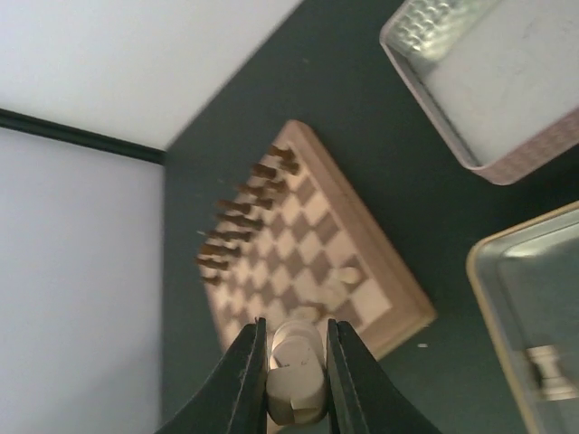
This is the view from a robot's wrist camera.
**Question:** what is distance of the point at (127, 55) to the camera
[centimeters]
**Answer:** about 62.2 centimetres

**Question:** What is the Euclidean distance between the point at (38, 272) and the point at (408, 91)? [centimeters]
**Answer:** about 74.7 centimetres

**Question:** Please report the distance between the lens and the point at (408, 91). [centimeters]
**Answer:** about 35.0 centimetres

**Question:** camera to the point at (140, 334) distance pls
[centimeters]
**Answer:** about 78.4 centimetres

**Question:** the point at (38, 272) further than 200 centimetres from cam
(Y/N)
**Answer:** N

**Question:** Depth to the point at (517, 108), please. [centimeters]
**Answer:** about 26.9 centimetres

